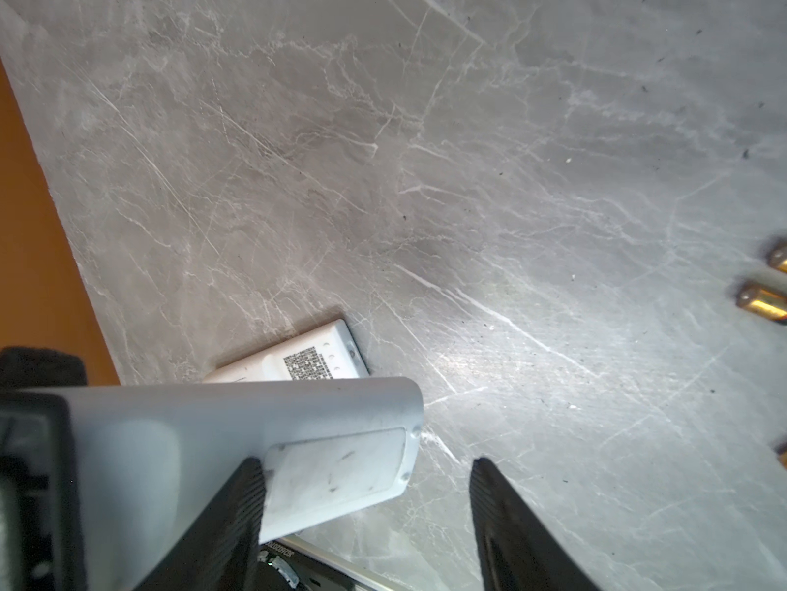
**Question:** Operator question: is the battery located at 760,300 on the right of the gripper?
**Answer:** yes

**Question:** Would the battery located at 760,300 remain out ahead of the end effector after it moves 4 in forward?
**Answer:** no

